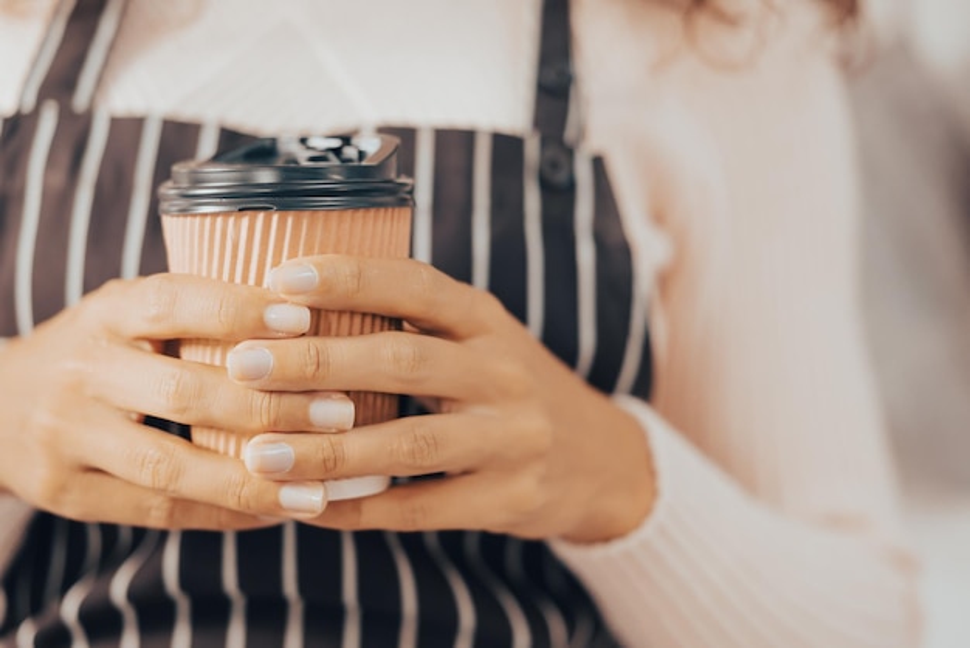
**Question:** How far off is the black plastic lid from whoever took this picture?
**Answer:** The distance from the camera to the black plastic lid is 17.6 in.

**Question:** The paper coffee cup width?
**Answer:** A grasp on the paper coffee cup requires a jaw opening of about 3.3 in.

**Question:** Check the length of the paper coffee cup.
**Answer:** The longest visible dimension of the paper coffee cup is 5.1 in.

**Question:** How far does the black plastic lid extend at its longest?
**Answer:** Judging from the image, the black plastic lid is about 3.5 in long.

